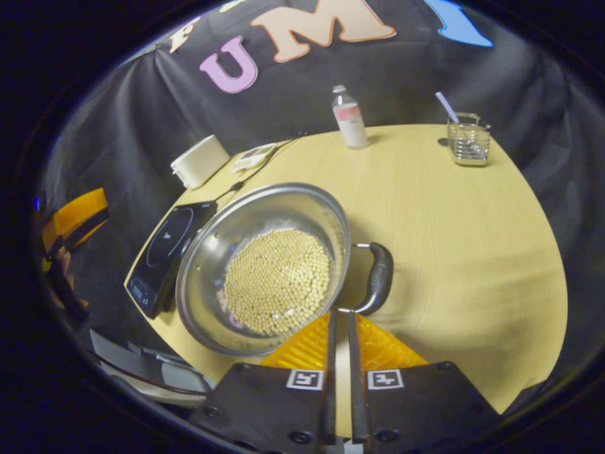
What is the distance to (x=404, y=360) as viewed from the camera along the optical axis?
7.1 cm

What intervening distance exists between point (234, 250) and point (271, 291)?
0.389 ft

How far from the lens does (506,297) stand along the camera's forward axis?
0.13 meters

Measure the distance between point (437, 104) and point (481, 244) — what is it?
1.641ft

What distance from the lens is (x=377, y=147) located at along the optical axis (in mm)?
450

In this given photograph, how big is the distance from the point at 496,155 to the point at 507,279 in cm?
36.0

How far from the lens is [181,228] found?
0.43 m

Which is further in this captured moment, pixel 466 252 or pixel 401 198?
pixel 401 198

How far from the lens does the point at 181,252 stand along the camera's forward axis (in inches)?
14.30

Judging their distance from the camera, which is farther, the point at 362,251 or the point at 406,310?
the point at 362,251

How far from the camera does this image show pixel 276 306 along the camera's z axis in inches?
9.85

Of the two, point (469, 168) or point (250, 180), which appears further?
point (250, 180)

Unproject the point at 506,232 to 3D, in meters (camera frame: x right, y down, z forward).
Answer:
(0.291, 0.006, 0.179)

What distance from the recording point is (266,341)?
0.21m

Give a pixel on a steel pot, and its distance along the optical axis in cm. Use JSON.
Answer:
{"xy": [265, 265], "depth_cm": 30.7}

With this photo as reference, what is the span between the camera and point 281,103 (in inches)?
22.82

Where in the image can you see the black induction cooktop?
(164, 249)

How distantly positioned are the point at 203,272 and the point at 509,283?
45.2 centimetres

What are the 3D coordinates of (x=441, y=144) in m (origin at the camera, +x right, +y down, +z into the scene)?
(0.327, -0.238, 0.370)
